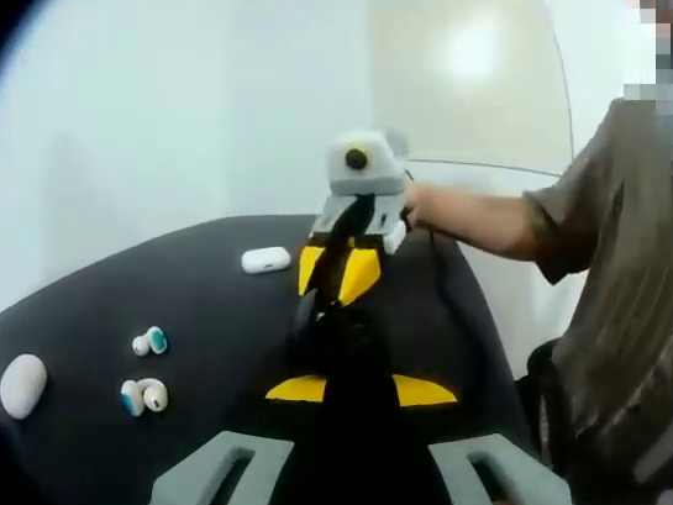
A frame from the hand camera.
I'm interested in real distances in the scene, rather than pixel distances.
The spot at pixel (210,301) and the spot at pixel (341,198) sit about 6.7 in from each other.
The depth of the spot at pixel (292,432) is 2.7 in.
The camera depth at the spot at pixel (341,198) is 10.9 in.
